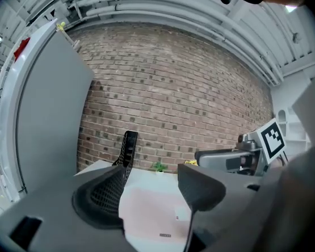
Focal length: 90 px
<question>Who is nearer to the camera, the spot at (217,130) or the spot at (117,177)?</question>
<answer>the spot at (117,177)</answer>
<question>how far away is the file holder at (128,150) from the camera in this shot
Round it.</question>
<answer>26 inches or so.</answer>
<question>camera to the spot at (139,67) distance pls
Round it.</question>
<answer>It's about 27 inches away.</answer>
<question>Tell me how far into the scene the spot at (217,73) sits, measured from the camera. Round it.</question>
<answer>32 inches or so.</answer>
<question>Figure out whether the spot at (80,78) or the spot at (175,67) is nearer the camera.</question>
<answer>The spot at (80,78) is closer to the camera.</answer>
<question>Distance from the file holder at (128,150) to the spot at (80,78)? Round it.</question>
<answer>I get 27 inches.</answer>
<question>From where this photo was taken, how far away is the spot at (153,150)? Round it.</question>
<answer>It's roughly 27 inches from the lens.</answer>
